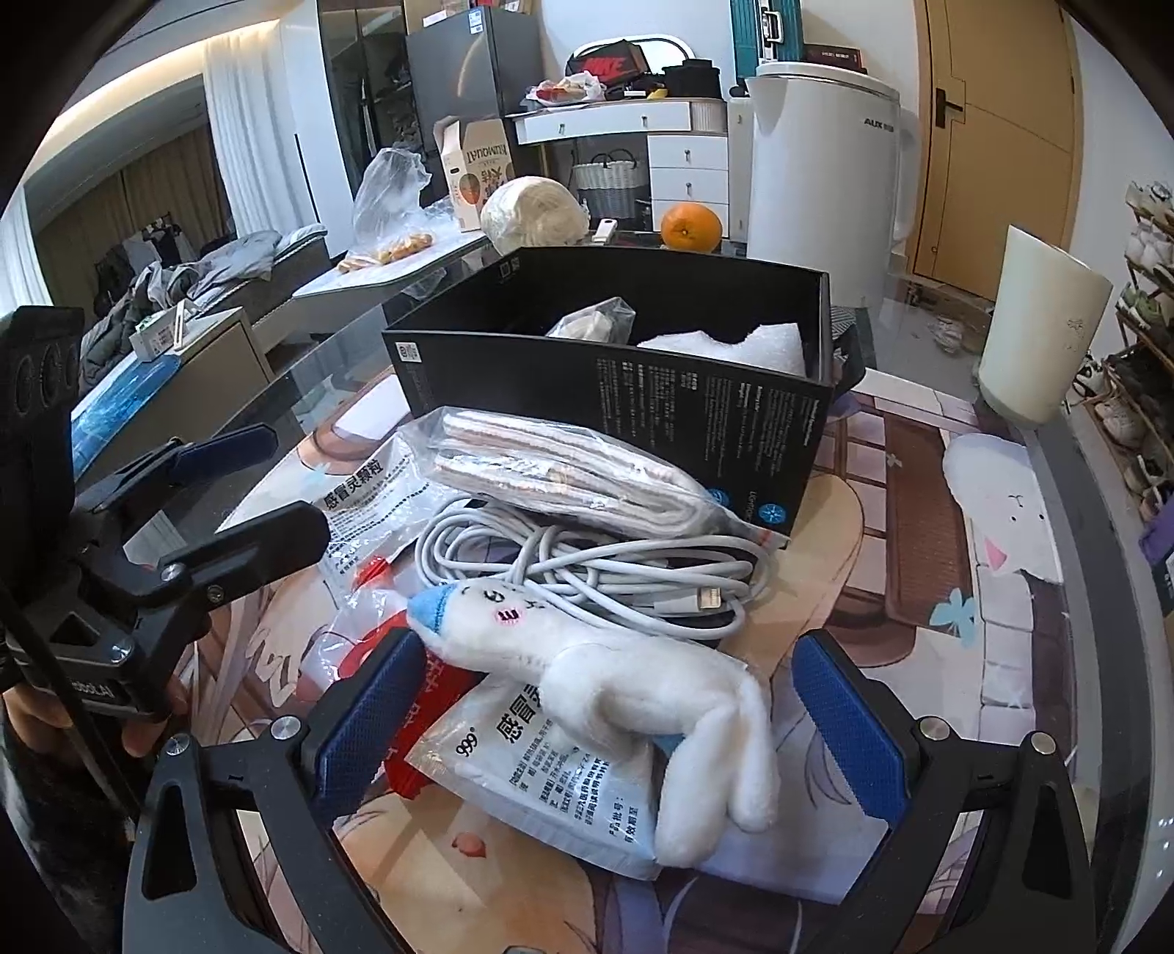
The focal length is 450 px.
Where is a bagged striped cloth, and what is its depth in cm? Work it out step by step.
Position in the image: (566, 470)
Edges: (576, 517), (599, 433)
Apparent span = sqrt((599 - 576)^2 + (517 - 433)^2) = 87 px
Real span: about 2.4 cm
Depth = focal length * real span / apparent span = 450 * 2.4 / 87 = 12.4 cm
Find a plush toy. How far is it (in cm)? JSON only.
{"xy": [623, 687], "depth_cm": 8.9}
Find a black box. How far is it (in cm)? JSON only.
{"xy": [660, 382], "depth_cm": 13.5}
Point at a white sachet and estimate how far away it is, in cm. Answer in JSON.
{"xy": [558, 786], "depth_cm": 9.8}
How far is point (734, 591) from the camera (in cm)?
12.5
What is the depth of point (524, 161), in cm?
174.8
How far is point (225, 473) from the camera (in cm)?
15.5
